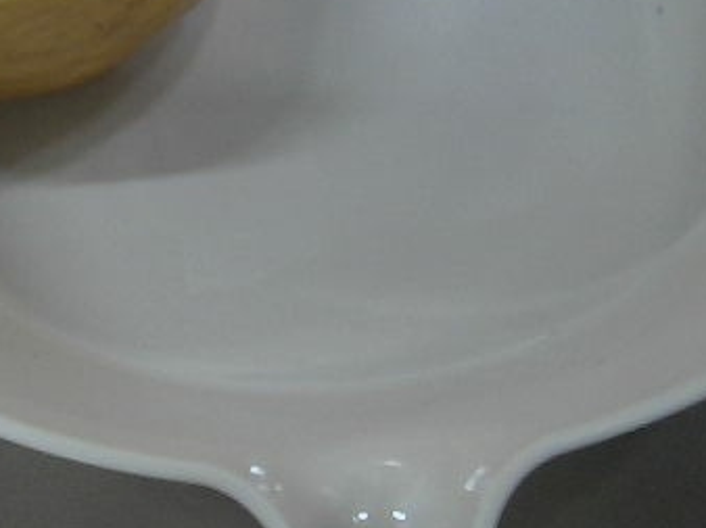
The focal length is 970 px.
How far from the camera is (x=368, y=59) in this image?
0.214 meters

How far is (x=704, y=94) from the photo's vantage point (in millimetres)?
216

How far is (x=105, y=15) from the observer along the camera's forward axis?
17.9 cm

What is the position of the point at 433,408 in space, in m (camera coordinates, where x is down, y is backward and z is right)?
(0.029, -0.197, 0.016)

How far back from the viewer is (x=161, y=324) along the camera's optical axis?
204mm

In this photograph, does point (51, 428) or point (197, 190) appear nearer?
point (51, 428)

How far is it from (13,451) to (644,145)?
150mm

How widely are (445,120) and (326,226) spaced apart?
0.034 m

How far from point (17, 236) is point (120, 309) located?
0.090 ft

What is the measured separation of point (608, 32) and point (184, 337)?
0.363 feet

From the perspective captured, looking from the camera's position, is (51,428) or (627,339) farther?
(627,339)

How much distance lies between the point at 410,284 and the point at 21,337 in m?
0.083

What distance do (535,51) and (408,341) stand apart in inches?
2.65

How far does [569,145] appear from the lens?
0.214 meters

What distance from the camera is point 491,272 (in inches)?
8.26

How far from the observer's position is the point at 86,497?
0.661 feet

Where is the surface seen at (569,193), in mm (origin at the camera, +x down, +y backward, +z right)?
(-15, -213, 45)

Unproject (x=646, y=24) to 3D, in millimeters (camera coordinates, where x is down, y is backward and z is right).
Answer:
(-50, -217, 61)

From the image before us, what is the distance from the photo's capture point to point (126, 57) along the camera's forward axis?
19.7 cm

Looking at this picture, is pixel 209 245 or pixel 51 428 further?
pixel 209 245

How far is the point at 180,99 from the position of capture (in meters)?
0.211
